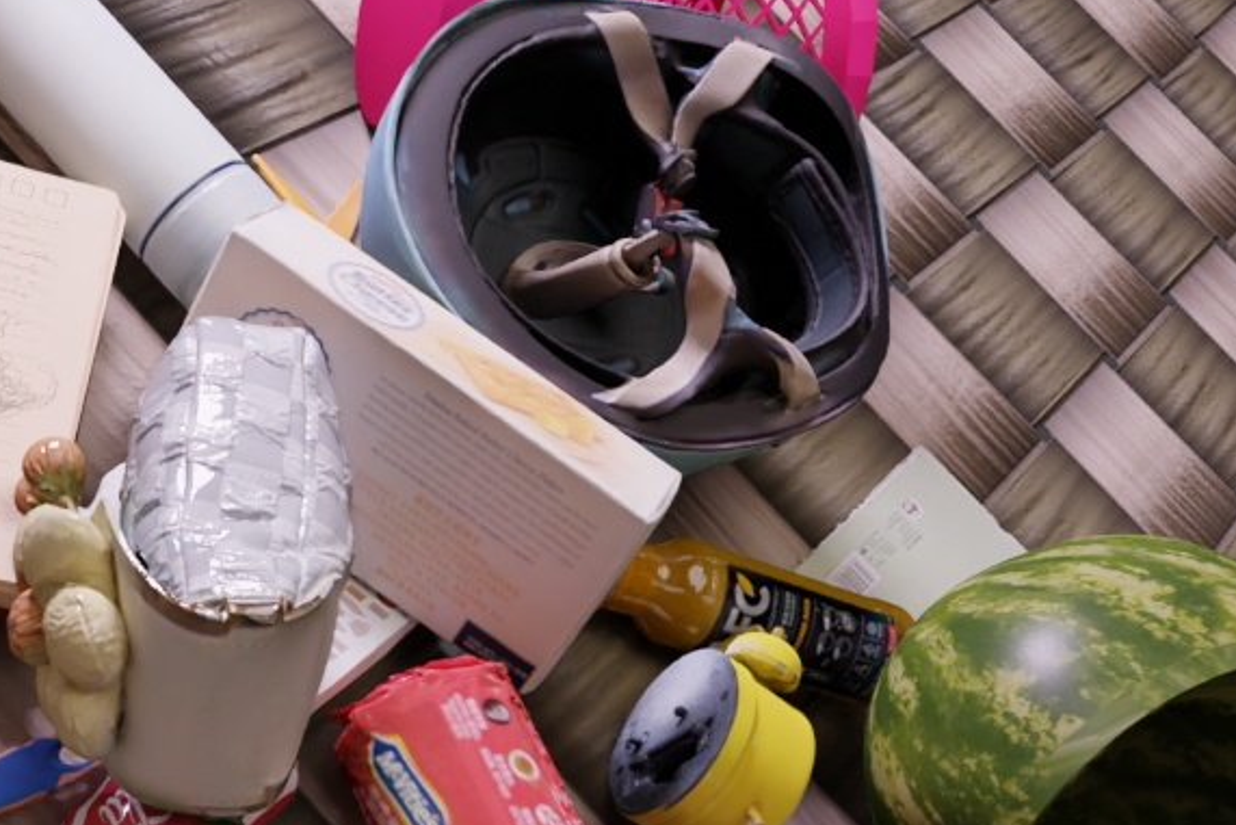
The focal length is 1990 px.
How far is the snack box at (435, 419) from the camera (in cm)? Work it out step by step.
Edges: (192, 299), (609, 590)
Real span ≈ 21.2 cm
Span in the image = √((609 − 192)² + (590 − 299)²) = 508 px
Depth = focal length × real span / span in the image = 1990 × 21.2 / 508 = 83.0 cm
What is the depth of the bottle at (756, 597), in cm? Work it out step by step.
Edges: (622, 574), (889, 659)
Real span ≈ 13.2 cm
Span in the image = √((889 − 622)² + (659 − 574)²) = 280 px
Depth = focal length × real span / span in the image = 1990 × 13.2 / 280 = 93.8 cm
